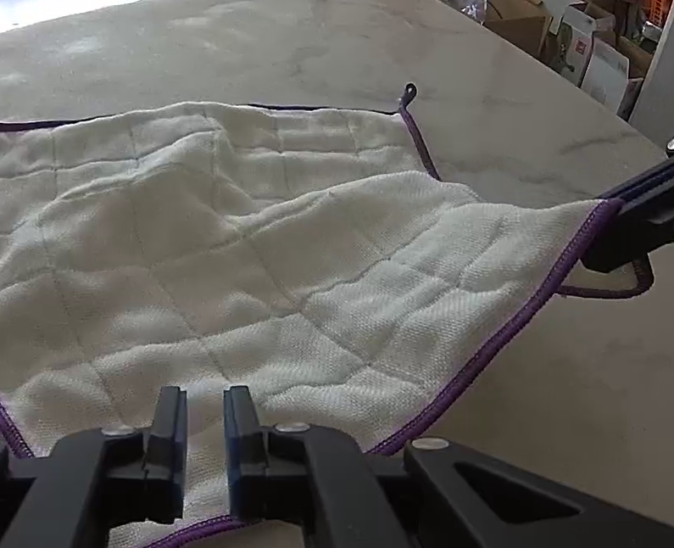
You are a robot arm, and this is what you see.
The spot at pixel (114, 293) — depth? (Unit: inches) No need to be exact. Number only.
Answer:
11
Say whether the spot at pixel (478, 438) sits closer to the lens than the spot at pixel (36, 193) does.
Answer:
yes
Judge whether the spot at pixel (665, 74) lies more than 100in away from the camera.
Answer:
no
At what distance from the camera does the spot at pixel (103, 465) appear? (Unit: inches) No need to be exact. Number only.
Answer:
3
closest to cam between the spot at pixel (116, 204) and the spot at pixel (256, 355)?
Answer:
spot at pixel (256, 355)
